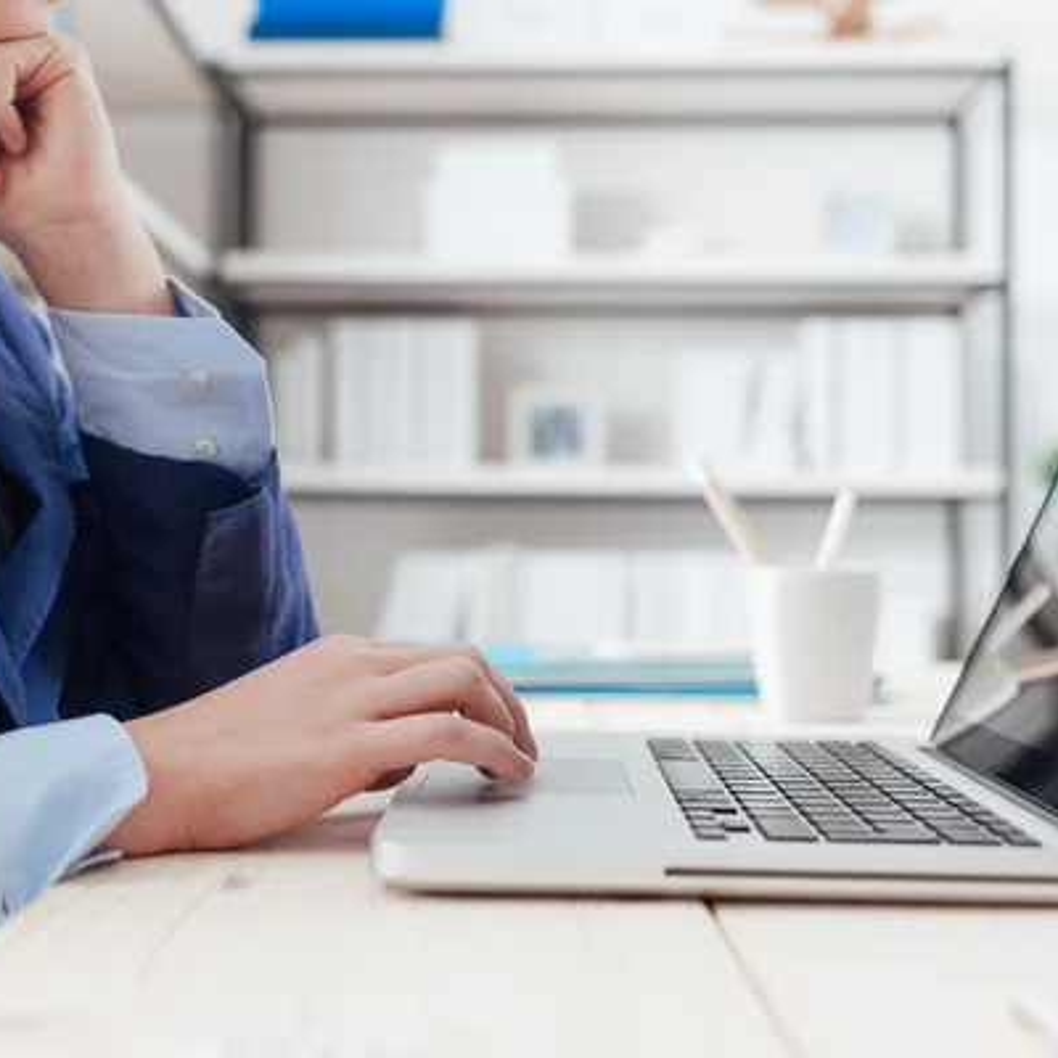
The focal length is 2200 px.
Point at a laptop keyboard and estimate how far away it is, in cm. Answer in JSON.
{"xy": [821, 794], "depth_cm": 74.1}
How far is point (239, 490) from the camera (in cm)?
94.9
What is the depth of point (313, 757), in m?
0.730
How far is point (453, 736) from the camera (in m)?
0.732
